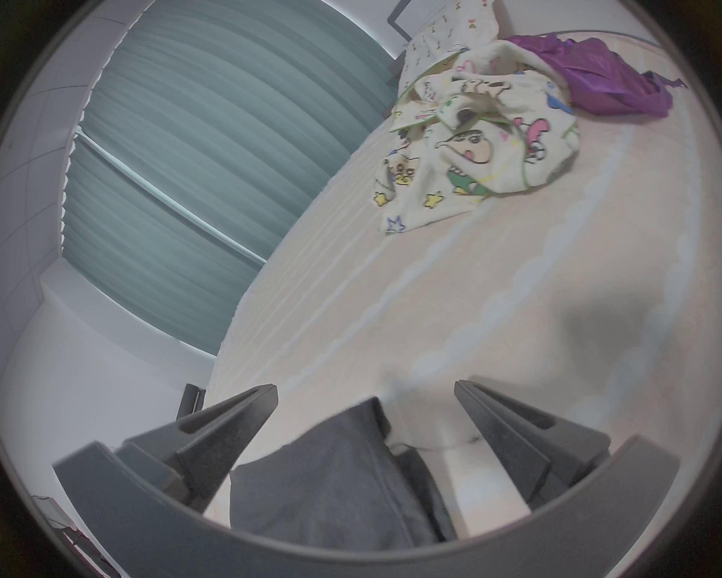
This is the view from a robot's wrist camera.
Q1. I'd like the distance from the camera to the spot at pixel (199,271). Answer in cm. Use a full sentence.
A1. The spot at pixel (199,271) has a depth from the camera of 140.7 cm.

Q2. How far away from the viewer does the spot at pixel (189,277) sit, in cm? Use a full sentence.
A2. The spot at pixel (189,277) sits 140.6 cm from the camera.

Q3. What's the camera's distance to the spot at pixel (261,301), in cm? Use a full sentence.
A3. From the viewpoint of this photo, the spot at pixel (261,301) is 64.3 cm away.

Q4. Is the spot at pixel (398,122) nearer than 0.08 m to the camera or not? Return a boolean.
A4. false

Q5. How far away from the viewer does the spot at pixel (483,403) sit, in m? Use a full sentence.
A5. In this image, the depth of the spot at pixel (483,403) is roughly 0.064 m.

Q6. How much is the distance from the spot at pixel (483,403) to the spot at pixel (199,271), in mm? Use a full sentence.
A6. Between the spot at pixel (483,403) and the spot at pixel (199,271), the distance is 2000 mm.

